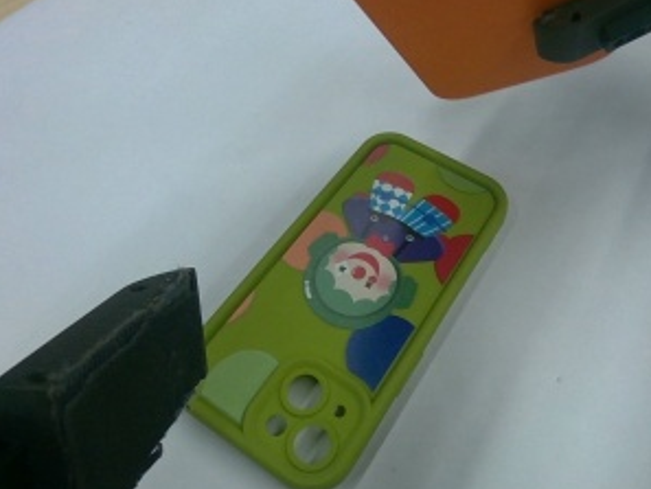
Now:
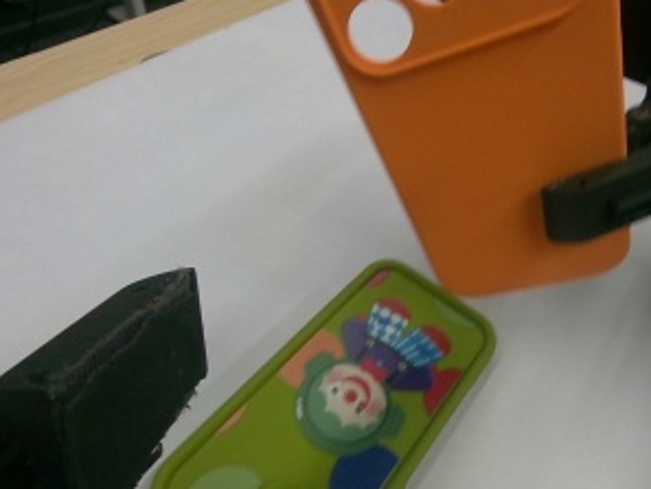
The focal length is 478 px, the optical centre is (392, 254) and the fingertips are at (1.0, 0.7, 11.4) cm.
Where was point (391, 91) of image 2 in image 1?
out of view
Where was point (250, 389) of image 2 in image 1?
[257, 276]
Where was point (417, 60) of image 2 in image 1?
out of view
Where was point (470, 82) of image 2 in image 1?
out of view
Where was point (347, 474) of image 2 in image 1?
[363, 346]
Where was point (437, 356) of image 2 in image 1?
[446, 224]
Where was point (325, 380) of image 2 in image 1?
[331, 260]
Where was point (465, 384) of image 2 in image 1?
[478, 249]
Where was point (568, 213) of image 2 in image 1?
[560, 40]
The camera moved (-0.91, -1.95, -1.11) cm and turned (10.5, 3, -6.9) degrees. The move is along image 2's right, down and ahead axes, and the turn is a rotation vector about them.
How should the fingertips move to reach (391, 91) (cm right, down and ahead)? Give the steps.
Match in image 1: out of view, so can't triangulate
Depth by eye ~ 13.4 cm
Right of the camera = (x - centre x) * depth / focal length = (391 - 392) * 13.4 / 478 = 0.0 cm
Down from the camera = (y - centre y) * depth / focal length = (91 - 254) * 13.4 / 478 = -4.6 cm
From the fingertips = (right, down, depth) - fingertips = (0.0, -4.6, 13.4) - (1.0, 0.7, 11.4) = (-1.0, -5.3, 2.0) cm
Between the fingers? no
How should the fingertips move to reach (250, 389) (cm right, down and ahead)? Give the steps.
Match in image 1: (257, 276)
Lens distortion: small
Corrected for the turn = (257, 276) rotated by (-10.5, -3, 6.9) degrees = (219, 348)
Shift in y = 348 - 389 = -41 px
Pixels from centre = 348 - 254 = 94 px
Depth = (focal length * move down - pixels from centre * move ahead) / shift = (478 * (-1.95) - 94 * (-1.11)) / (-41) = (-932.1 - (-104.34)) / (-41) = -827.76 / (-41) = 20.2 cm
Right of the camera = (x - centre x) * depth / focal length = (250 - 392) * 20.2 / 478 = -6.0 cm
Down from the camera = (y - centre y) * depth / focal length = (389 - 254) * 20.2 / 478 = 5.7 cm
From the fingertips = (right, down, depth) - fingertips = (-6.0, 5.7, 20.2) - (1.0, 0.7, 11.4) = (-7.0, 5.0, 8.8) cm
Between the fingers? no
